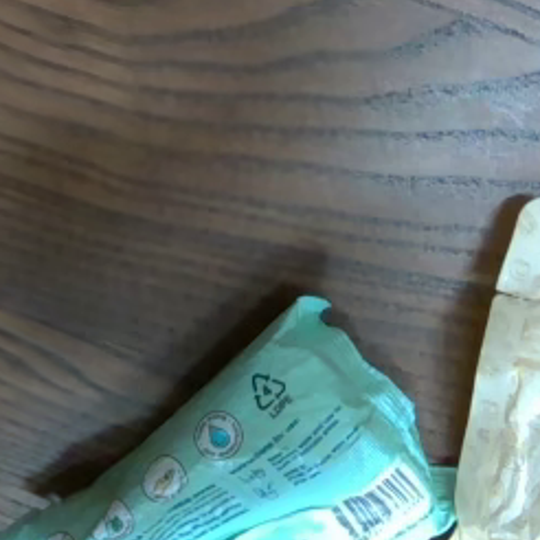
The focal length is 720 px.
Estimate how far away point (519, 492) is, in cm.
17.9
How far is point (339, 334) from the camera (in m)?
0.201
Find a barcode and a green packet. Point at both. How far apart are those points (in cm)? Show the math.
Barcode: pixel (367, 512), depth: about 19.7 cm
Green packet: pixel (279, 490), depth: about 19.4 cm
Gap in the image plane: about 2.6 cm
Depth gap = 19.7 - 19.4 = 0.3 cm
Distance = sqrt(gap in the image plane^2 + depth gap^2) = sqrt(2.6^2 + 0.3^2) = 2.6 cm
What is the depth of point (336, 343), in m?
0.199
